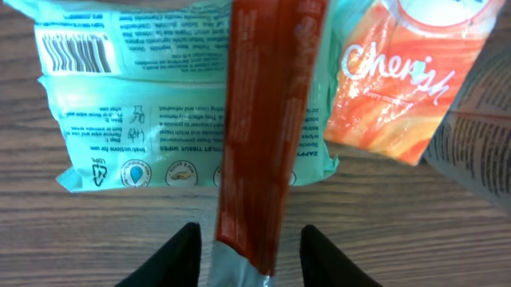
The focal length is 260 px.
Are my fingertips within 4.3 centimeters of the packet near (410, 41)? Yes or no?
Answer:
no
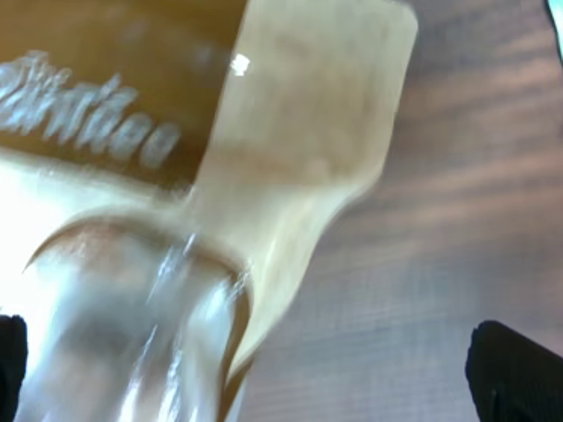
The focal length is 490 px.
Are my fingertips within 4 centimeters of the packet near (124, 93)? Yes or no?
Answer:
no
